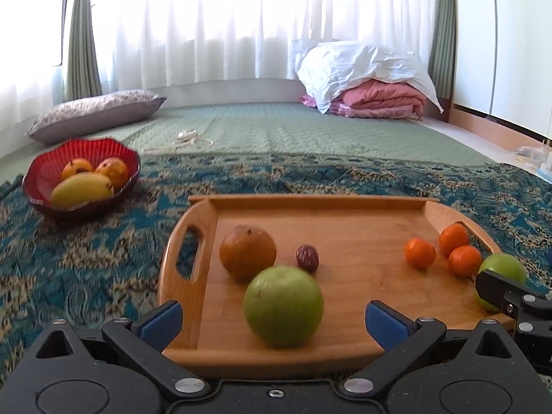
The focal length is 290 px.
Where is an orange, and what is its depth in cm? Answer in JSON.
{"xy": [247, 252], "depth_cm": 24.4}
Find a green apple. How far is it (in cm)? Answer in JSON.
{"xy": [283, 306], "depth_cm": 18.0}
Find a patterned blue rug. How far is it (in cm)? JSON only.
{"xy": [65, 259], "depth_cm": 28.6}
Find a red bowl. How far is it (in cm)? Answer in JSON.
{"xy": [34, 190], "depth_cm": 33.6}
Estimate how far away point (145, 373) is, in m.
0.063
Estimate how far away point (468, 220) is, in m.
0.317
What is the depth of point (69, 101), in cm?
116.1
